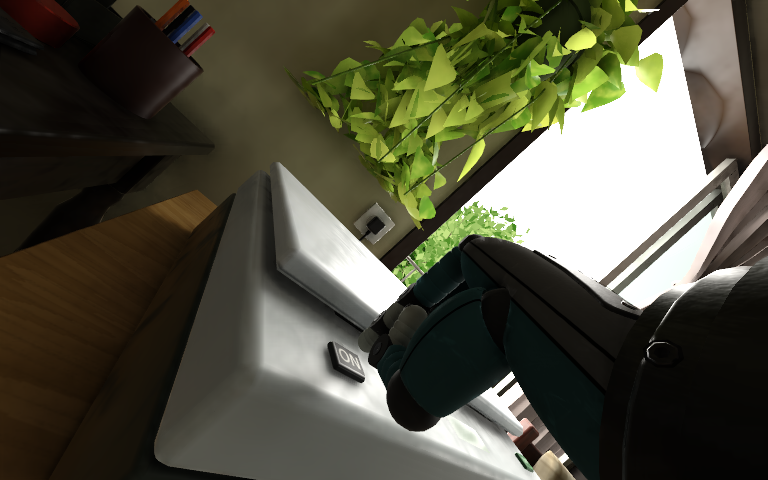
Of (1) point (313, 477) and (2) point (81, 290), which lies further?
(2) point (81, 290)

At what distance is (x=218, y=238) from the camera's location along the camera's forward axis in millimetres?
256

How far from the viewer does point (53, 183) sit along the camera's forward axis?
1.139 feet

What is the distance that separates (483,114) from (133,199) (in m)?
0.78

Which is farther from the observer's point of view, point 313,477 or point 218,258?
point 218,258

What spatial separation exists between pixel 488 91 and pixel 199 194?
0.58 metres

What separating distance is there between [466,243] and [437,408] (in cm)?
6.5

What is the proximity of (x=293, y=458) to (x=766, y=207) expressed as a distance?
1726 millimetres

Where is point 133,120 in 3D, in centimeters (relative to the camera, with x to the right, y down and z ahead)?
(-30.7, -14.7, 33.4)

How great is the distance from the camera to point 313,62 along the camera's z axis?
596mm

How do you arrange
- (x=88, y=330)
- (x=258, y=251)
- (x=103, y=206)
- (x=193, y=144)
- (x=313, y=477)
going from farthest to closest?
(x=103, y=206) > (x=193, y=144) > (x=88, y=330) > (x=258, y=251) > (x=313, y=477)

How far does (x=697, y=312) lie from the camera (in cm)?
3.7

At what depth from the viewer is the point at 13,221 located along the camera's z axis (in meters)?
0.55

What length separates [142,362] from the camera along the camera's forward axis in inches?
6.09

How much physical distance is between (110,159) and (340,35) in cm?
49.0

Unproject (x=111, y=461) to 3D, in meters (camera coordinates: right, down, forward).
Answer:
(-0.104, 0.085, 0.104)

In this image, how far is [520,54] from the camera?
48.2 centimetres

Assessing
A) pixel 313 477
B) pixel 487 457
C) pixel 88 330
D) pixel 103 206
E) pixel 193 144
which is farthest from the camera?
pixel 103 206

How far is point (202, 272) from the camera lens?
8.00 inches

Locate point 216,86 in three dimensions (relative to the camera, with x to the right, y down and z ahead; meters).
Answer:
(-0.349, -0.319, 0.565)

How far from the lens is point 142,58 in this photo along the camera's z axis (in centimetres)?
32.3

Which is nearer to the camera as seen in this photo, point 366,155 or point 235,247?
point 235,247

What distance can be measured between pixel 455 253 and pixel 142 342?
0.21 meters
